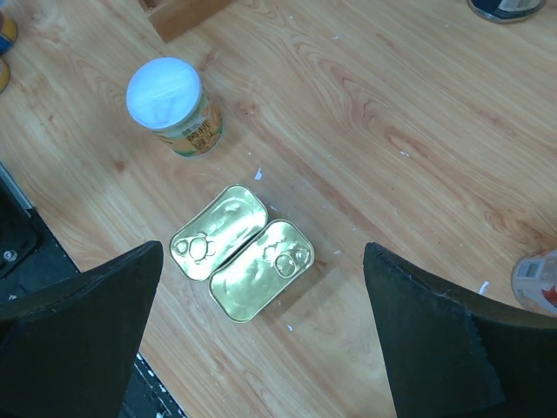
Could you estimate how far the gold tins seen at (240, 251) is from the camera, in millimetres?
314

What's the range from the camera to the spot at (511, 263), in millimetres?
323

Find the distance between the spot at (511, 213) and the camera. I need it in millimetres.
332

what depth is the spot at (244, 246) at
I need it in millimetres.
321

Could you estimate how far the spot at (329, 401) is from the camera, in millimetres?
321

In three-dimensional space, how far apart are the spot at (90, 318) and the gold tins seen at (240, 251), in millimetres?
221

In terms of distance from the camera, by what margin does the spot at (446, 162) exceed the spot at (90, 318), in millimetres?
258

